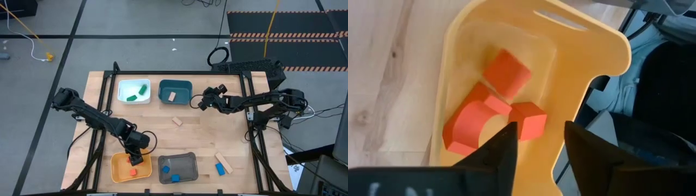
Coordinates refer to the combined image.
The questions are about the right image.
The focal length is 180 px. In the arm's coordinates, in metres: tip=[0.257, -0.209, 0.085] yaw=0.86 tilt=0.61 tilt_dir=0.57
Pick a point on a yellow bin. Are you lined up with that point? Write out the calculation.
Yellow bin: pixel (576, 71)
Spot straight below the gripper: (494, 91)
Error right in the picture ≈ 0.087 m
Error up in the picture ≈ 0.005 m
Picture right, in the arm's axes = (cos(yaw), sin(yaw)) = (cos(0.86), sin(0.86)) = (0.652, 0.758)
Picture up, in the arm's axes = (-sin(yaw), cos(yaw)) = (-0.758, 0.652)
Move = error right · picture right + error up · picture up = 0.087 · (0.652, 0.758) + 0.005 · (-0.758, 0.652) = (0.053, 0.069) m
New position = tip + move = (0.257, -0.209) + (0.053, 0.069) = (0.310, -0.140) m
Length of the move = √(0.053² + 0.069²) = 0.087 m
Lined up (within 0.02 m)? 0.087 ≥ 0.02, so no
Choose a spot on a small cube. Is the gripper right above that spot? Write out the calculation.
Small cube: pixel (528, 119)
Spot straight below the gripper: (494, 91)
Error right in the picture ≈ 0.030 m
Error up in the picture ≈ -0.038 m
Picture right, in the arm's axes = (cos(yaw), sin(yaw)) = (cos(0.86), sin(0.86)) = (0.652, 0.758)
Picture up, in the arm's axes = (-sin(yaw), cos(yaw)) = (-0.758, 0.652)
Move = error right · picture right + error up · picture up = 0.030 · (0.652, 0.758) + (-0.038) · (-0.758, 0.652) = (0.048, -0.002) m
New position = tip + move = (0.257, -0.209) + (0.048, -0.002) = (0.305, -0.211) m
Length of the move = √(0.048² + (-0.002)²) = 0.048 m
Lined up (within 0.02 m)? 0.048 ≥ 0.02, so no
